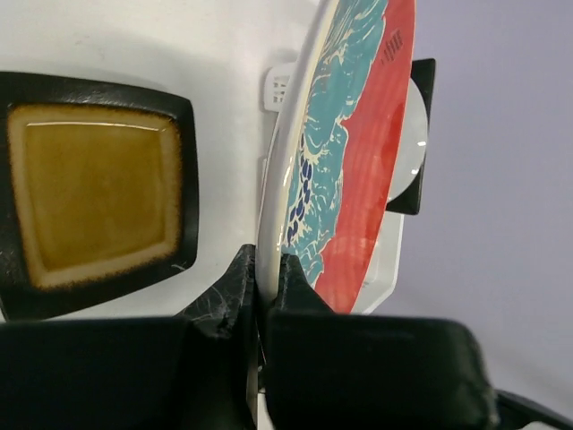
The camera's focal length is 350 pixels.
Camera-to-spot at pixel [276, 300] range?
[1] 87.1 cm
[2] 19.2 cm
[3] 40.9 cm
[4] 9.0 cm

4

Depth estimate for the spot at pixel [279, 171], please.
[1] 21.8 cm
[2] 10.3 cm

2

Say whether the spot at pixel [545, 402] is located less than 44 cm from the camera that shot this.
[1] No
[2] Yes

1

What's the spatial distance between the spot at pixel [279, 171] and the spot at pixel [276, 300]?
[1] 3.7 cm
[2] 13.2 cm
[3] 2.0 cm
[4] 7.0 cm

1

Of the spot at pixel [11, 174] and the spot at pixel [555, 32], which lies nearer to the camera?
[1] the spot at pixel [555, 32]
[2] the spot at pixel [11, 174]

2

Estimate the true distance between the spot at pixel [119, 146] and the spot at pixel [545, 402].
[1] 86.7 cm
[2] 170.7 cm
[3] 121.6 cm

1

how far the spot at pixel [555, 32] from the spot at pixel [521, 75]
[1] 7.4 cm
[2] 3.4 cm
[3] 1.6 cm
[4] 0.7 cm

1

